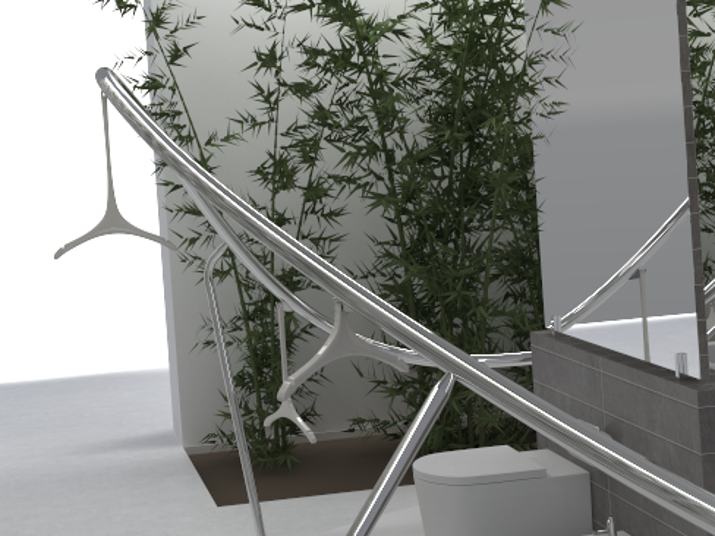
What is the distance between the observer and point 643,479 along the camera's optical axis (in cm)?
232

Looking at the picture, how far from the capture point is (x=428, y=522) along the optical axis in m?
4.64

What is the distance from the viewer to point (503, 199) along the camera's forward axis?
6895mm

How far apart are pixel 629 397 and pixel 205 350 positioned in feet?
12.5

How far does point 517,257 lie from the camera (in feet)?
23.8

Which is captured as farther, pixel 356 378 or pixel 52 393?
pixel 52 393

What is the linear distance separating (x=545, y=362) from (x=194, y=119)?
130 inches

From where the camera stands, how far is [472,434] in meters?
7.11

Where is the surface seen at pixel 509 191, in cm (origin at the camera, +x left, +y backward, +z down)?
(-84, -743, -44)

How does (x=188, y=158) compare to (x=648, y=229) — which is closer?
(x=188, y=158)

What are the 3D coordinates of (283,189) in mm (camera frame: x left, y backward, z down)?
(404, -7113, -429)

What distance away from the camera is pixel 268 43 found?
7.59 metres

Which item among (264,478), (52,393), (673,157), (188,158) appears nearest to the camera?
(188,158)

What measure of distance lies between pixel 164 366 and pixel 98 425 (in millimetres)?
1991

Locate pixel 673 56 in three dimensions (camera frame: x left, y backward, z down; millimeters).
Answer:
(-908, -3851, -616)

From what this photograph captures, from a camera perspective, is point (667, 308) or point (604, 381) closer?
point (667, 308)

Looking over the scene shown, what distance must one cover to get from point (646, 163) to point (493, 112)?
3.56 m

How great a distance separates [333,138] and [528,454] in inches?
129

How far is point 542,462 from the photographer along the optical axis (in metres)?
4.78

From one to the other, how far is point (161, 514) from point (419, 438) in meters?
3.84

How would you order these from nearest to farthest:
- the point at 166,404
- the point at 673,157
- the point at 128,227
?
1. the point at 673,157
2. the point at 128,227
3. the point at 166,404

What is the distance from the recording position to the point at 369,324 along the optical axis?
25.9ft

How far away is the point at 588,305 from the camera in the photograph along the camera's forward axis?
4.59 metres
